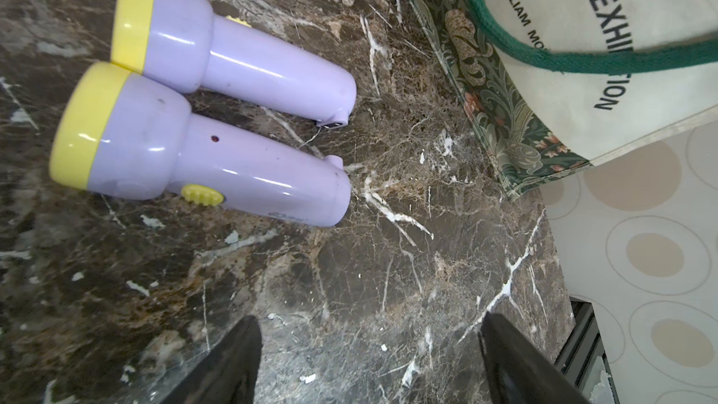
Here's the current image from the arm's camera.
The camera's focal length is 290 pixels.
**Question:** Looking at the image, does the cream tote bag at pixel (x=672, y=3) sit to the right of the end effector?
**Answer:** Yes.

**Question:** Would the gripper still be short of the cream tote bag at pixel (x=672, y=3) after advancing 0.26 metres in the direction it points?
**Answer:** No.

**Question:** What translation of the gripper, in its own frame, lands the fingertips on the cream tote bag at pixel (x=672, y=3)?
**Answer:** Right: 0.173 metres, up: 0.094 metres and forward: 0.123 metres.

